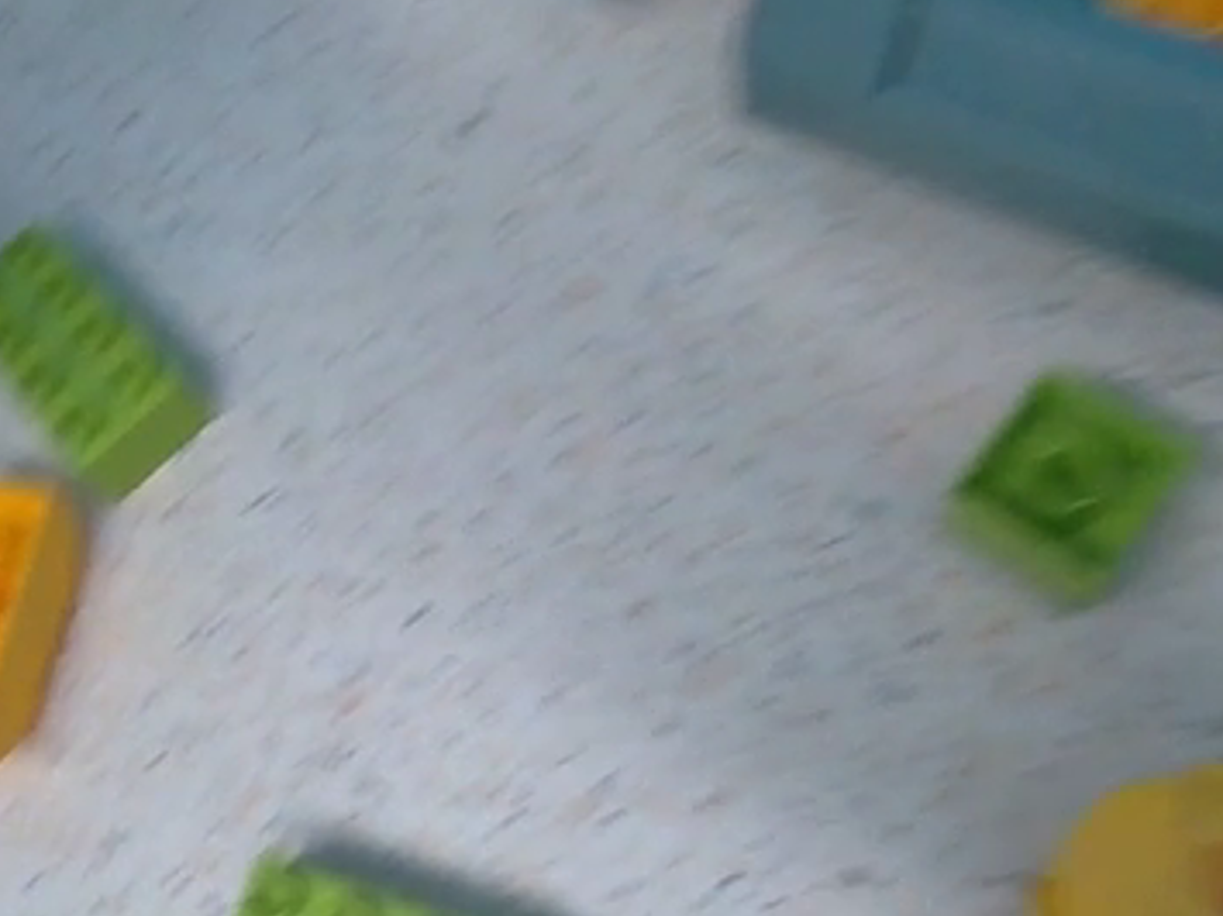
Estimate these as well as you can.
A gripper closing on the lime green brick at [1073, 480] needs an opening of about 3.2cm.
